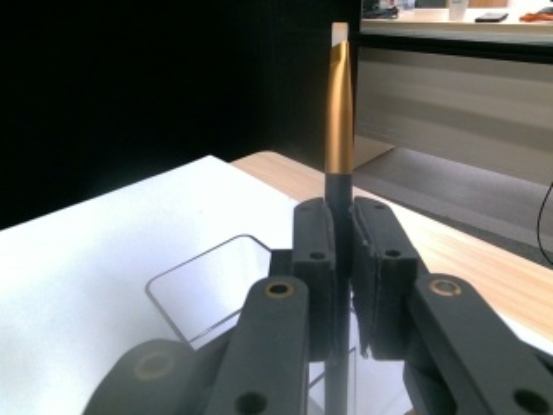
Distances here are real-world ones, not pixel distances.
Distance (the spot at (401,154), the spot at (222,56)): 145.2 cm
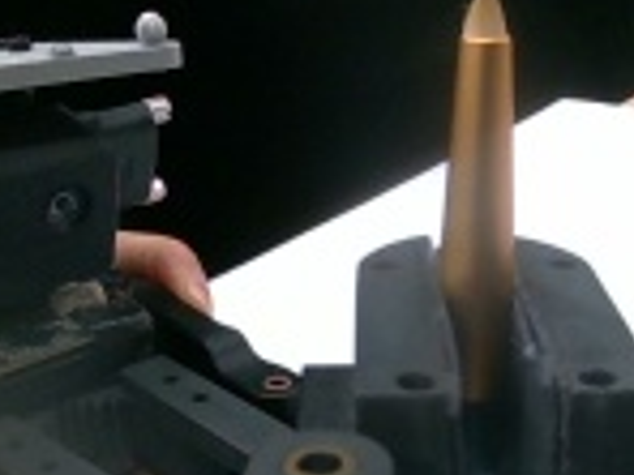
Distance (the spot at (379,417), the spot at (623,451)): 2.0 cm
